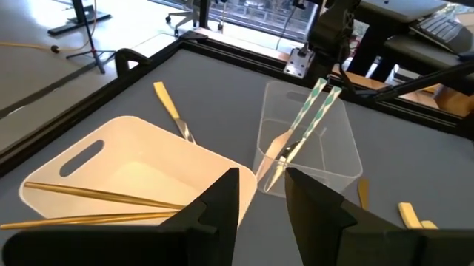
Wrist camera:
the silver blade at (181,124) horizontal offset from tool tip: 11.1 centimeters to the left.
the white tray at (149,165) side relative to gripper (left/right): Left.
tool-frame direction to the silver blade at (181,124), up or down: Down.
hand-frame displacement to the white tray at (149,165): 14.0 centimeters to the left; 10.3 centimeters down; 21.1 centimeters forward.
